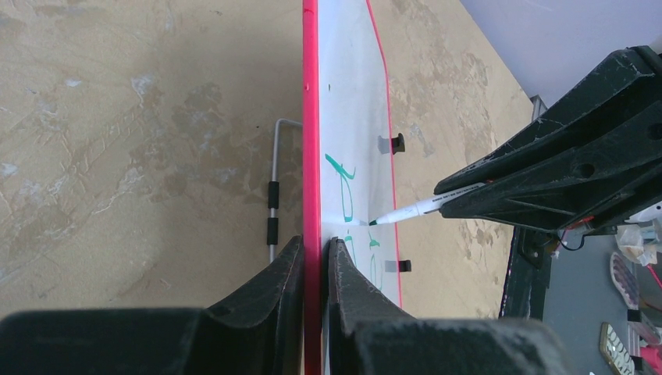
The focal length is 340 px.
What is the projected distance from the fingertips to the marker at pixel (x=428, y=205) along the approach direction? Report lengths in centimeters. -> 5.9 centimeters
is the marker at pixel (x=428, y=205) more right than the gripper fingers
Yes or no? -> yes
